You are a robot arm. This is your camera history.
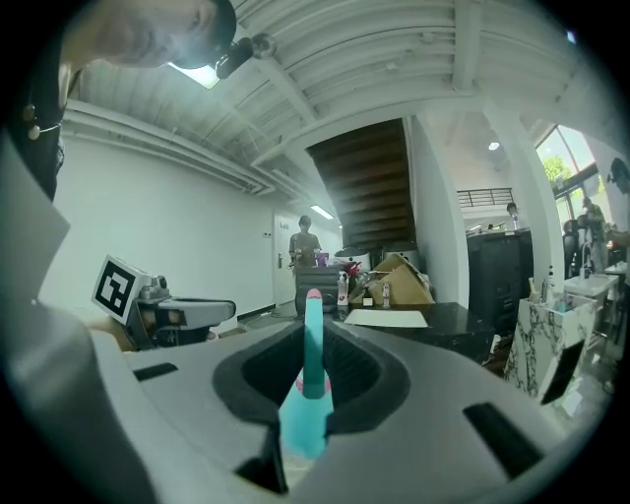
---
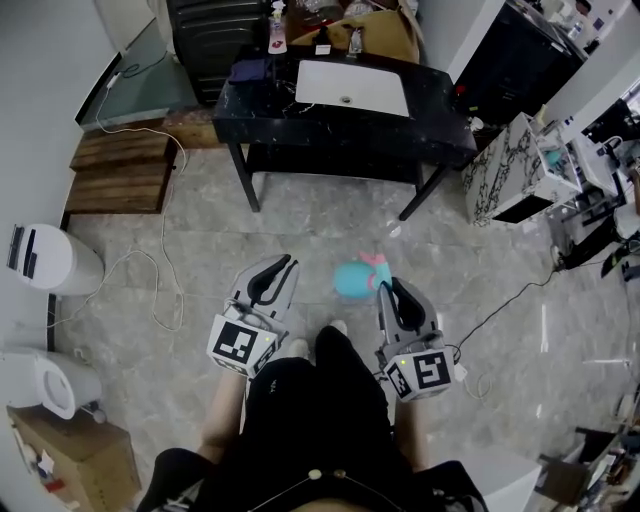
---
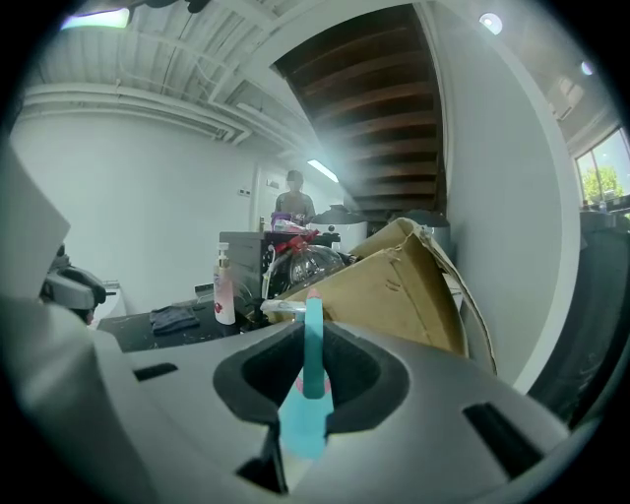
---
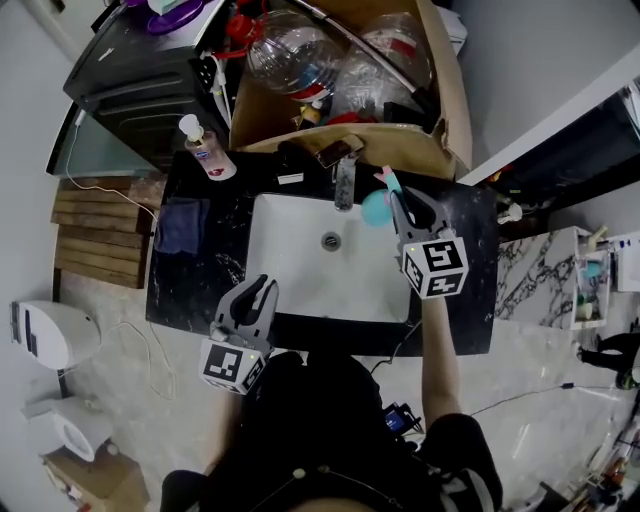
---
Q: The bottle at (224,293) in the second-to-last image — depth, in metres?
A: 0.40 m.
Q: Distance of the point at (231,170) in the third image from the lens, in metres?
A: 1.92 m.
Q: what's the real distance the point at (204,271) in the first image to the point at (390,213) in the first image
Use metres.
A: 3.06 m.
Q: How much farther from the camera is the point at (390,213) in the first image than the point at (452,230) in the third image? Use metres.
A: 1.14 m.
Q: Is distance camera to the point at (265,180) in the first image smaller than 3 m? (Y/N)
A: Y.
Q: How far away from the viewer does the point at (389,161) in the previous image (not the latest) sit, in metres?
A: 1.49 m.
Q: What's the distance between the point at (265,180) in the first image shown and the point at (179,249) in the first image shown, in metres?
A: 1.63 m.
